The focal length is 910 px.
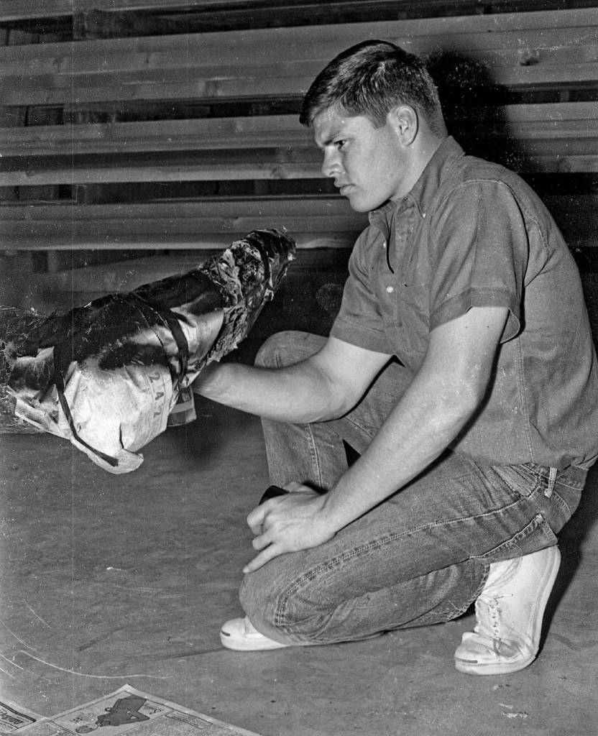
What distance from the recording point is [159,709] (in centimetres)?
132

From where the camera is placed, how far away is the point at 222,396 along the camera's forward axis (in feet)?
4.87

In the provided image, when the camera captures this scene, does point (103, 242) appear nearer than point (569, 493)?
No

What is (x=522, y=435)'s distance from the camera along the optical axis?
1.37 meters

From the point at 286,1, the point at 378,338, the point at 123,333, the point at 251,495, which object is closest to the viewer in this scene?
the point at 123,333

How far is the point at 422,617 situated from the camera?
1524mm

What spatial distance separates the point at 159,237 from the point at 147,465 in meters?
0.71

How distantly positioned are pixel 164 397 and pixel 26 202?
0.64 meters

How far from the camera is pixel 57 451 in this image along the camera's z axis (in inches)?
85.1

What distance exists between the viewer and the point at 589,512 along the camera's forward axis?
2.11 m

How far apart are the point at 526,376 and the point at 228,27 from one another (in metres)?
2.28

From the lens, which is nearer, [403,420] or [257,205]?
[403,420]

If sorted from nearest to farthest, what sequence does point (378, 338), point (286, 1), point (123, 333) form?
point (123, 333) < point (378, 338) < point (286, 1)

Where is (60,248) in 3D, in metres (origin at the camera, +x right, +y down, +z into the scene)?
(-0.49, -0.25, 1.86)

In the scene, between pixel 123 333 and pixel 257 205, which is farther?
pixel 257 205

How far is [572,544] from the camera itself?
1929 mm

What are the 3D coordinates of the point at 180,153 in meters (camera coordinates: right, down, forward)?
(-0.36, -0.64, 2.72)

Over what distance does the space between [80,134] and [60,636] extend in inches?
55.0

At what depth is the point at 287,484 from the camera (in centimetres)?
163

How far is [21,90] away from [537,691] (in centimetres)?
128

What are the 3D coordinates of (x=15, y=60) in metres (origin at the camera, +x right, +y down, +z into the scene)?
(-0.66, -0.71, 2.11)

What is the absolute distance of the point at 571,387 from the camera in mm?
1393

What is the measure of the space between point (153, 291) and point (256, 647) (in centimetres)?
62
